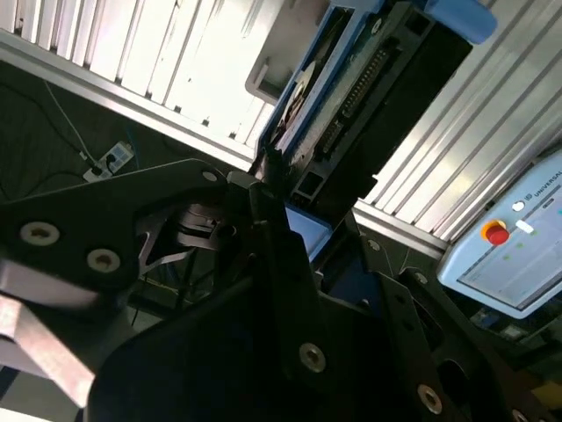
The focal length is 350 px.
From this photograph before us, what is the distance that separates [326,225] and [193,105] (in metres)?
0.39

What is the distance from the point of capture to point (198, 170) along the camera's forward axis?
10.7 centimetres

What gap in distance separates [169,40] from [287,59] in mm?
144

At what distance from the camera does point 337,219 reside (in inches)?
4.86

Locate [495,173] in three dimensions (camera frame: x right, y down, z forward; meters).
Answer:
(0.323, -0.053, 0.516)

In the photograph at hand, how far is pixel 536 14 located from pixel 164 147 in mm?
1216

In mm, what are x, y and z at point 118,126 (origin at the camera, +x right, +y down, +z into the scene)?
(-608, -316, 1315)

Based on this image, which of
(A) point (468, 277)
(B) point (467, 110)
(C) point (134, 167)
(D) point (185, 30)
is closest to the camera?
(D) point (185, 30)

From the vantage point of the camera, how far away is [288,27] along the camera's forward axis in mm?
408

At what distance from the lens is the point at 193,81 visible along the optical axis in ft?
1.46

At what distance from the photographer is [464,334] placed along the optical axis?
9.7 centimetres

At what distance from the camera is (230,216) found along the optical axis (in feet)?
0.36

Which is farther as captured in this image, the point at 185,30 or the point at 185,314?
the point at 185,30

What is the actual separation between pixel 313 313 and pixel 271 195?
0.163ft

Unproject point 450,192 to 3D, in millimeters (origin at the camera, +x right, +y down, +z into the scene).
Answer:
(263, -27, 533)

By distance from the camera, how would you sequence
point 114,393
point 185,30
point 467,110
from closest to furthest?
1. point 114,393
2. point 185,30
3. point 467,110

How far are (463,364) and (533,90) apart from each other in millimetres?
501

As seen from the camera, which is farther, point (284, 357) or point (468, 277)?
point (468, 277)

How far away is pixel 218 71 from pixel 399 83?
1.256ft

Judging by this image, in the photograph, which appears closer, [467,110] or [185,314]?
[185,314]

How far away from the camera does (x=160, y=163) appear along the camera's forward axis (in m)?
1.39

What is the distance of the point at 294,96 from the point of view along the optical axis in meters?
0.19

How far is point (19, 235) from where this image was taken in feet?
0.20
